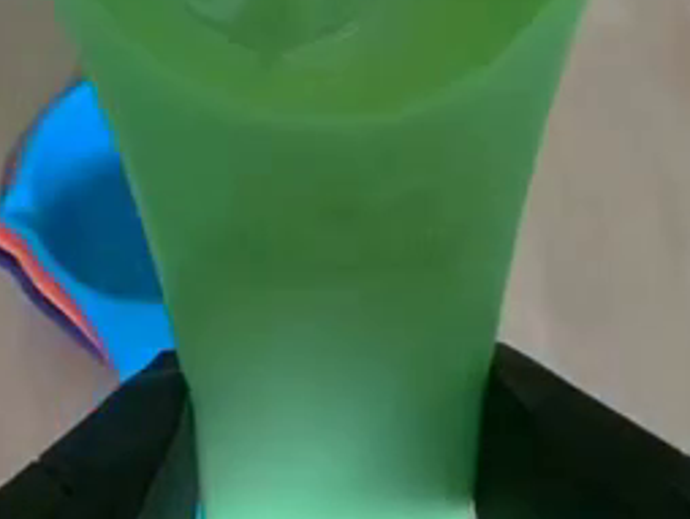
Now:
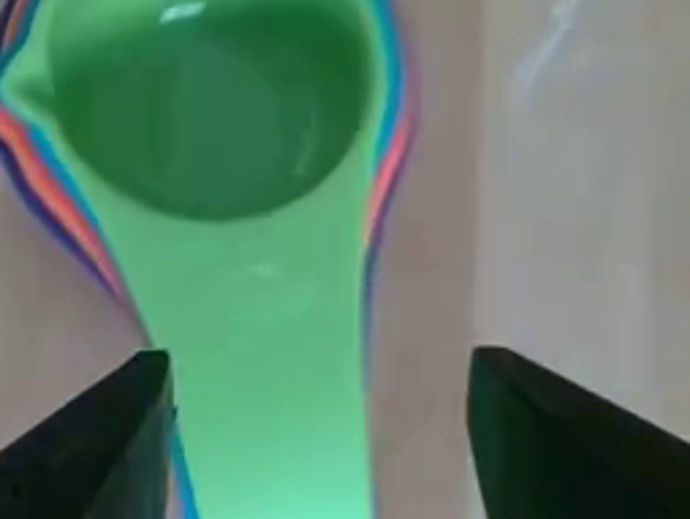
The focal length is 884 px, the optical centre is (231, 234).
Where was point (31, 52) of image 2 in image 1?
[22, 190]
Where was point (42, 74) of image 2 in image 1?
[32, 208]
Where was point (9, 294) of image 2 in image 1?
[34, 384]
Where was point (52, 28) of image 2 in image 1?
[35, 172]
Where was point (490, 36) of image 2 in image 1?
hidden
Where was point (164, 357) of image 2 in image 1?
on the gripper
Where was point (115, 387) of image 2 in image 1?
on the gripper
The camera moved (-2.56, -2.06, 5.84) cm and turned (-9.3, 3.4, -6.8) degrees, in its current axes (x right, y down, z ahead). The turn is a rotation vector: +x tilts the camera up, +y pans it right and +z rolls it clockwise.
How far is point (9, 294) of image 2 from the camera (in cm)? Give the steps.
In image 1: (34, 384)
Lens distortion: small
Corrected for the turn = (34, 384) rotated by (9.3, -3.4, 6.8) degrees = (-27, 213)
Shift in y = 213 - 294 = -81 px
Pixels from centre = 213 - 234 = -21 px
Depth = (focal length * move down - pixels from centre * move ahead) / shift = (884 * (-2.06) - (-21) * 5.84) / (-81) = (-1821.04 - (-122.64)) / (-81) = -1698.4 / (-81) = 21.0 cm
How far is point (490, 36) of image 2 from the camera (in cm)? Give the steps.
In image 1: hidden, so can't triangulate
Depth by eye ~ 23.7 cm
